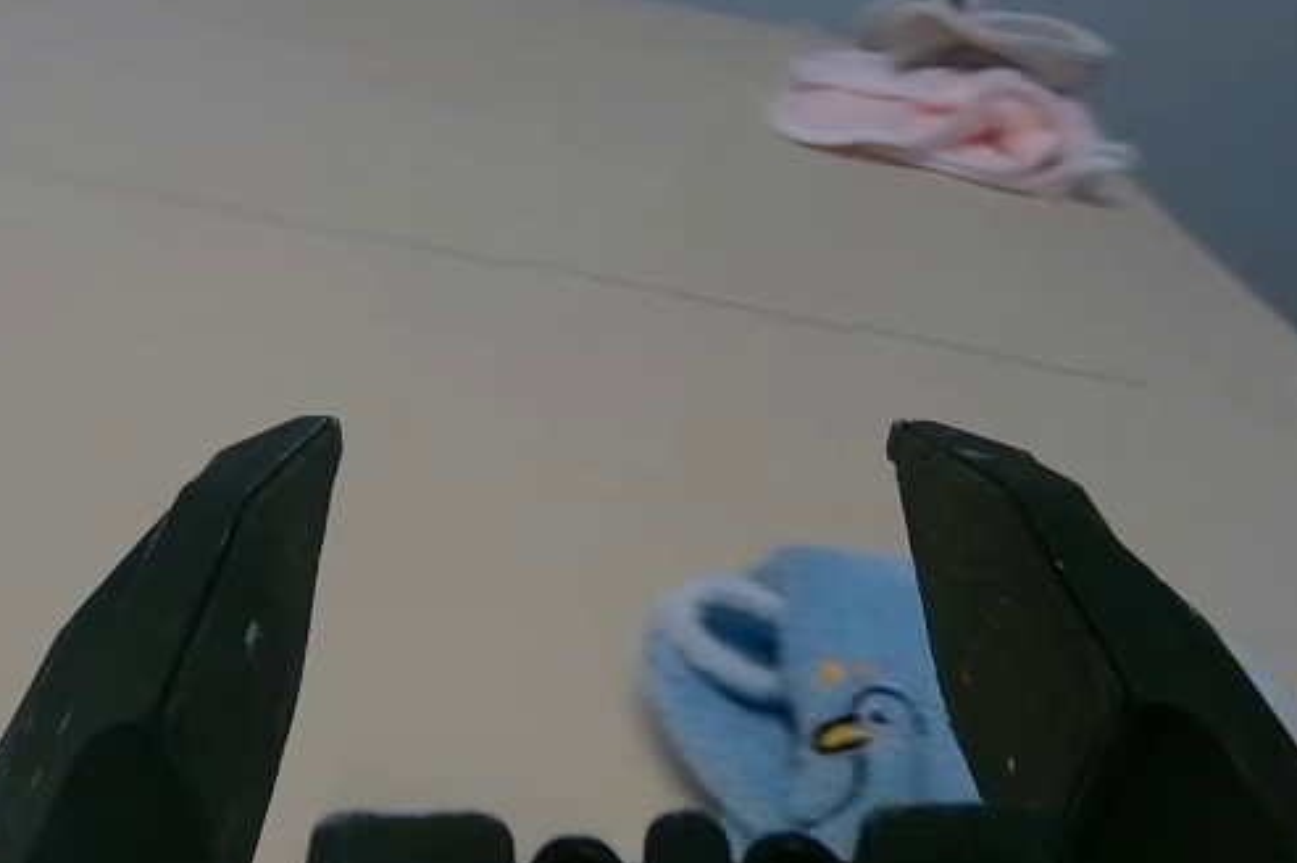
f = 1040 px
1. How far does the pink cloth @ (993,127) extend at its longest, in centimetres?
20.3 cm
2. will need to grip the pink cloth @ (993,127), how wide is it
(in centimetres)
6.5 cm
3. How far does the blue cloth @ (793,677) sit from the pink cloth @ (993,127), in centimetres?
52.7 cm
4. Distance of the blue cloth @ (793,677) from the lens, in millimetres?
209 mm
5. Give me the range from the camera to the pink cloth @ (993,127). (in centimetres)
62.8 cm
